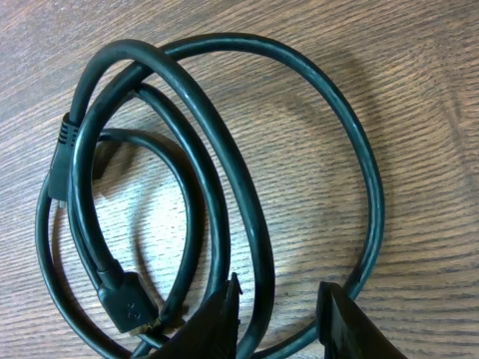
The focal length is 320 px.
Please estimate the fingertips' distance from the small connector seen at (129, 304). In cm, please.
About 6.7 cm
